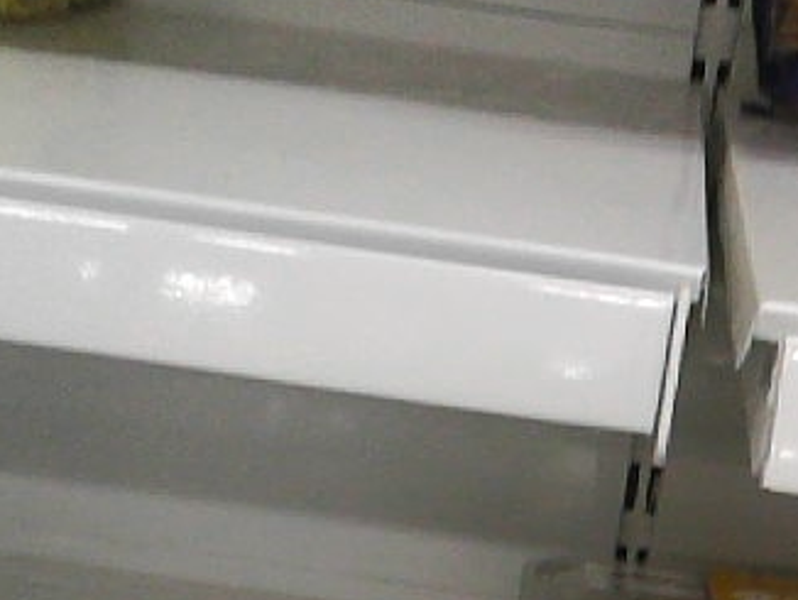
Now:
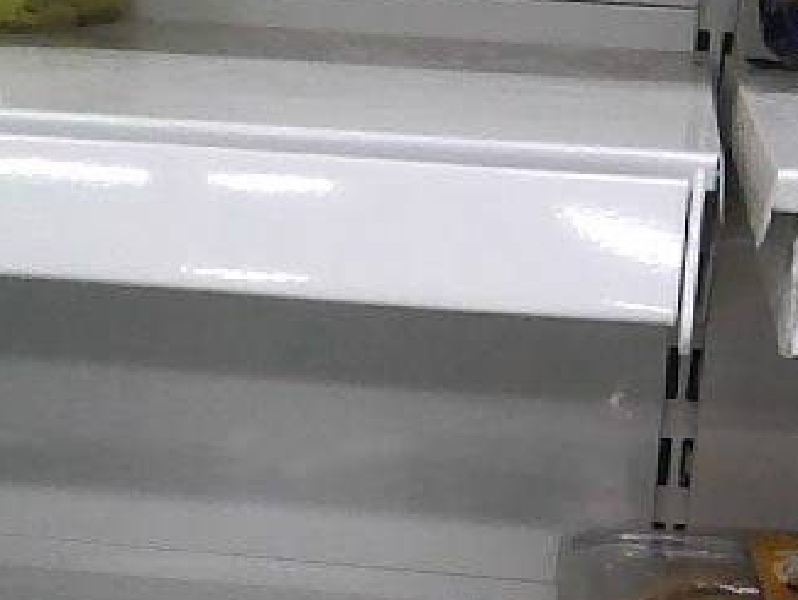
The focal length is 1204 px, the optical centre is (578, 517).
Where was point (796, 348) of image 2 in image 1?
[766, 479]
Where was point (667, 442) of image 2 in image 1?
[635, 468]
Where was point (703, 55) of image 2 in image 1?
[697, 86]
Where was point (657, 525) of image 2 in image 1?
[620, 551]
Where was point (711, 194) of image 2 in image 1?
[695, 306]
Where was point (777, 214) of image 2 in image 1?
[757, 342]
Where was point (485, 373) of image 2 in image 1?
hidden
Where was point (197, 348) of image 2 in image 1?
hidden
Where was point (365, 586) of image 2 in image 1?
[325, 589]
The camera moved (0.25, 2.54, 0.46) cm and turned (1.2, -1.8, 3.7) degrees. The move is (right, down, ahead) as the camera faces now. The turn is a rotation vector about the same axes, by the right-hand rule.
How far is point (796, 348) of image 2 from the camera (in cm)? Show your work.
Match in image 1: (766, 479)
Lens distortion: small
Without the rotation = (766, 479) rotated by (-1.2, 1.8, -3.7) degrees = (803, 491)
Shift in y = 491 - 348 = 143 px
Pixels from centre = 491 - 517 = -26 px
Depth = (focal length * move down - pixels from centre * move ahead) / shift = (1204 * 2.54 - (-26) * 0.46) / 143 = (3058.16 - (-11.96)) / 143 = 3070.12 / 143 = 21.5 cm
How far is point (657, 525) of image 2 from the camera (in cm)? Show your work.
Match in image 1: (620, 551)
Lens distortion: small
Without the rotation = (620, 551) rotated by (-1.2, 1.8, -3.7) degrees = (661, 572)
Shift in y = 572 - 525 = 47 px
Pixels from centre = 572 - 517 = 55 px
Depth = (focal length * move down - pixels from centre * move ahead) / shift = (1204 * 2.54 - 55 * 0.46) / 47 = (3058.16 - 25.3) / 47 = 3032.86 / 47 = 64.5 cm
